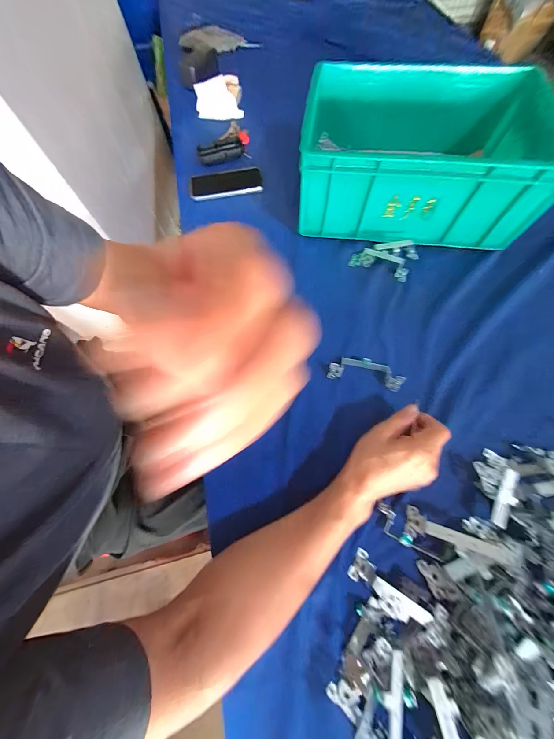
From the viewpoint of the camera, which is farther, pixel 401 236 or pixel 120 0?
pixel 120 0

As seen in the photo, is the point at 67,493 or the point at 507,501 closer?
the point at 67,493

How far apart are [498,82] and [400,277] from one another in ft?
1.314

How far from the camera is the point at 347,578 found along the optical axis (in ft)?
0.958

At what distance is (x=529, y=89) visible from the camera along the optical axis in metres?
0.437

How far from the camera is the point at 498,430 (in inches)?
13.71

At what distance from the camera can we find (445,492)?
32.0 cm

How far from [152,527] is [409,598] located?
1.272 feet

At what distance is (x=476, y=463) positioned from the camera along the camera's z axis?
31.0cm

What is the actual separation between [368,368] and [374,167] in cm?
30.3

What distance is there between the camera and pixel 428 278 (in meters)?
0.456

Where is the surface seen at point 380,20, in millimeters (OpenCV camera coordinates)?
(371, -1255, 886)

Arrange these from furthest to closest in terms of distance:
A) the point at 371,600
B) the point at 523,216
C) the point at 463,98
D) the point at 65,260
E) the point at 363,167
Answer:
1. the point at 463,98
2. the point at 523,216
3. the point at 363,167
4. the point at 371,600
5. the point at 65,260

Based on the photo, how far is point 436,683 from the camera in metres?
0.236

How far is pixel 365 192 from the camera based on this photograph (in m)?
0.411

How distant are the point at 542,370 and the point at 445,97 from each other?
1.832 feet

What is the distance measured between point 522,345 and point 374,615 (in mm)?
444

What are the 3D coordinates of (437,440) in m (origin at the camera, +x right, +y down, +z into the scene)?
(0.178, 0.078, 0.272)

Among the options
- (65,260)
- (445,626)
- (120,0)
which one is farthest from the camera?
(120,0)

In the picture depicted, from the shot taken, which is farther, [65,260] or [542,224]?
[542,224]

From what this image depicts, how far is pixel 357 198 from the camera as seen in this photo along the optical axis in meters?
0.427

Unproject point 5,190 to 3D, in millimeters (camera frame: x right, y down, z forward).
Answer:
(-199, -131, 180)

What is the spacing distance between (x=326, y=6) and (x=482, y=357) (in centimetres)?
136.7
